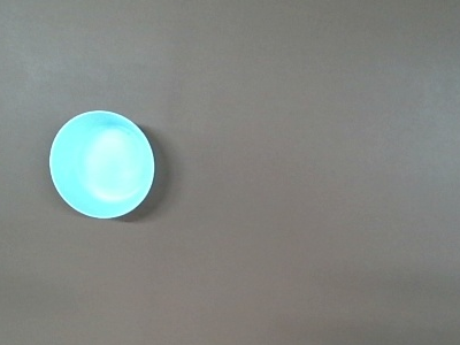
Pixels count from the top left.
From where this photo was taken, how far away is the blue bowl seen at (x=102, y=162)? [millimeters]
534
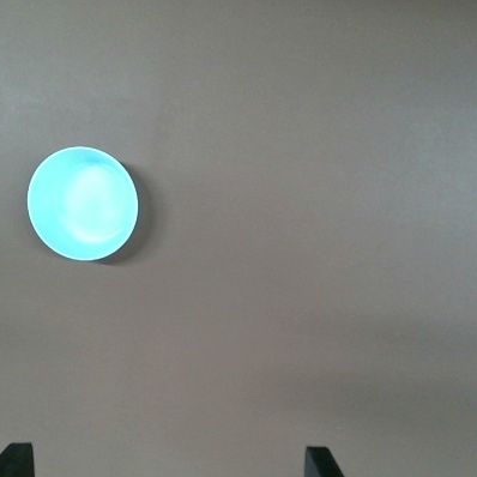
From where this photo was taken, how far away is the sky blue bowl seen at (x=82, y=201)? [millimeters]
529
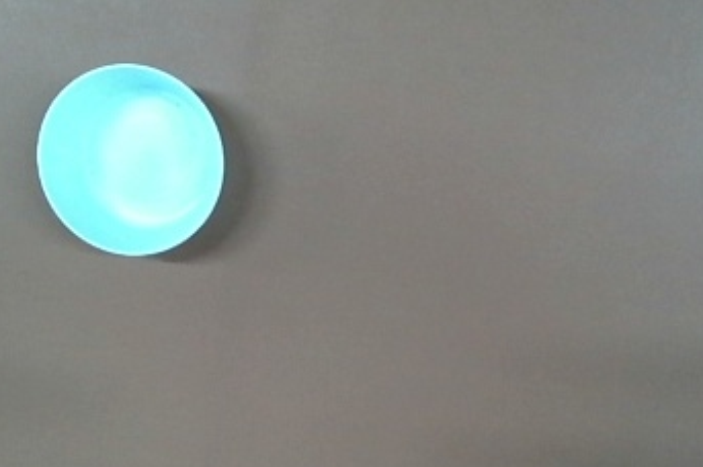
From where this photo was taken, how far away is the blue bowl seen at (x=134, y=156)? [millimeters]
534
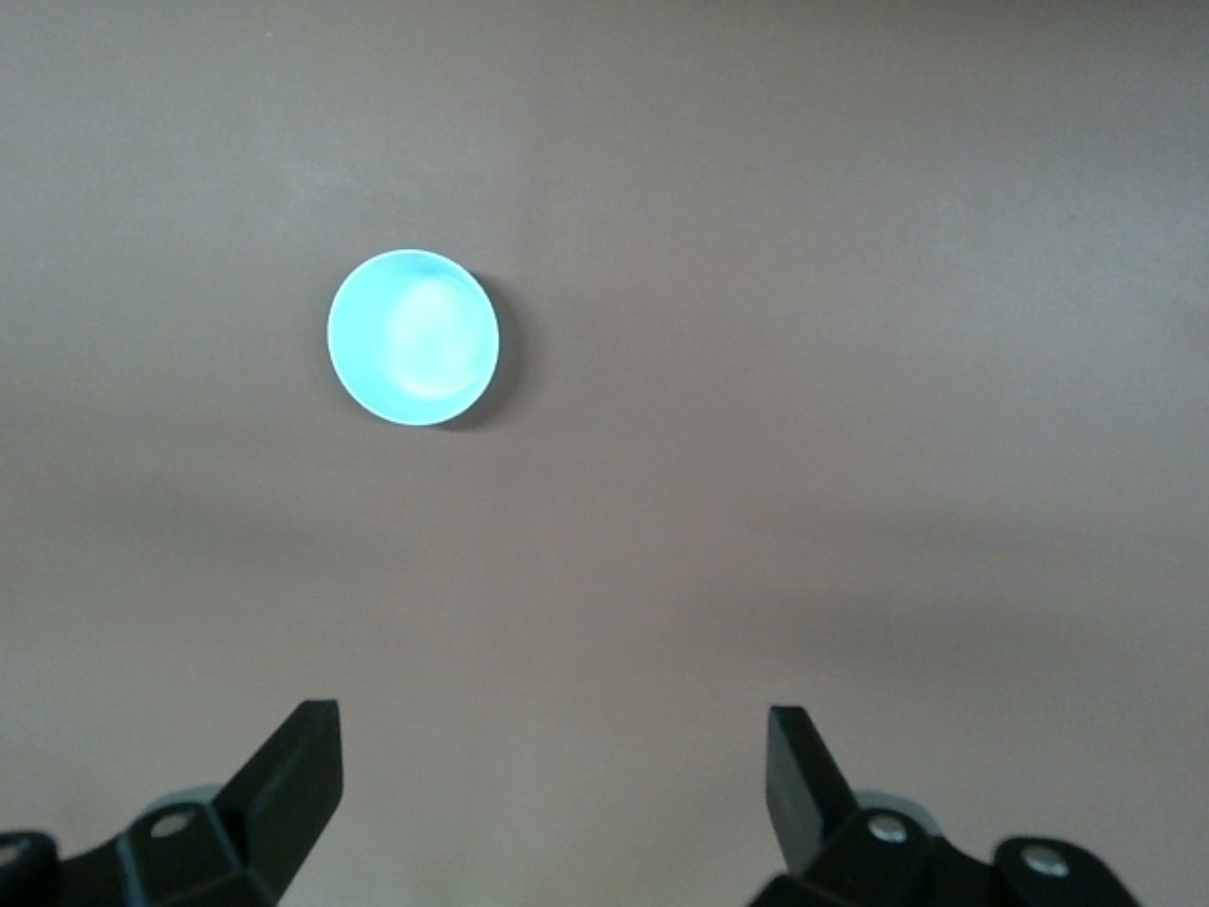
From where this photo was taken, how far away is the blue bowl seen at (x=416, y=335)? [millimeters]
537
